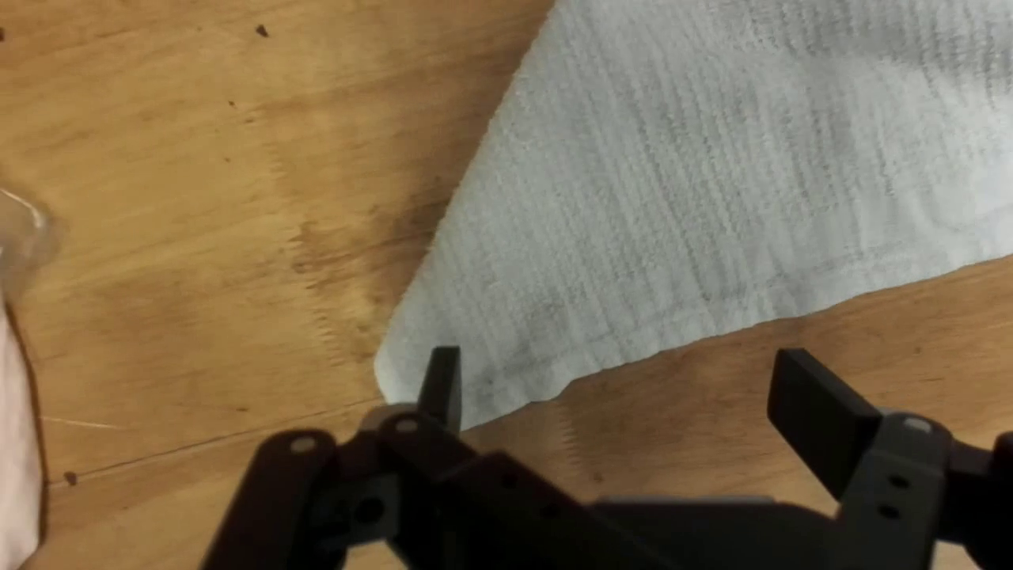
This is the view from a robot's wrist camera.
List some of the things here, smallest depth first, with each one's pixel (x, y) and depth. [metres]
- clear plastic object: [24, 227]; 0.209 m
- white cloth: [652, 176]; 0.210 m
- pale pink cloth: [20, 462]; 0.223 m

